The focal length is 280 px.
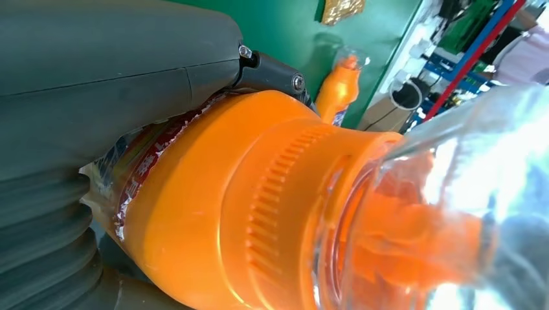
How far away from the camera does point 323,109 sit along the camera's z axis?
509mm
